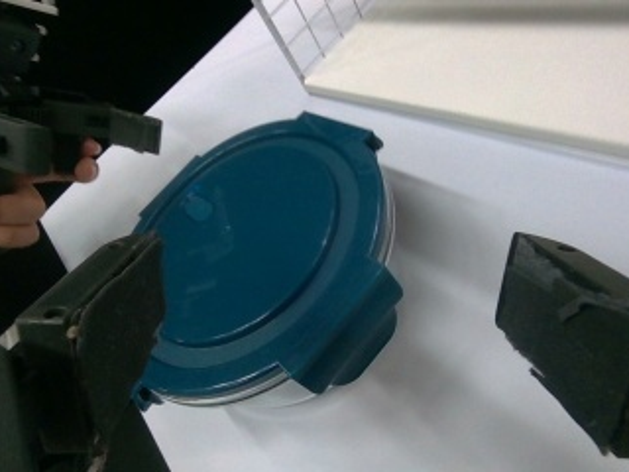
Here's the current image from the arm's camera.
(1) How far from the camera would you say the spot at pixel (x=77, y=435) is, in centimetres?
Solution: 6.2
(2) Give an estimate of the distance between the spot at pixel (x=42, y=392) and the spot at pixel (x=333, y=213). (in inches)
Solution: 5.0
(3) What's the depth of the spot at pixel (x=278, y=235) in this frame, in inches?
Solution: 7.2
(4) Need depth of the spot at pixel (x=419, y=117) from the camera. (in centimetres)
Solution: 28.3
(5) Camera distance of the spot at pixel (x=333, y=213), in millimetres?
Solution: 175
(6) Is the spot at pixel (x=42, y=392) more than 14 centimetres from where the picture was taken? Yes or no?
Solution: No.
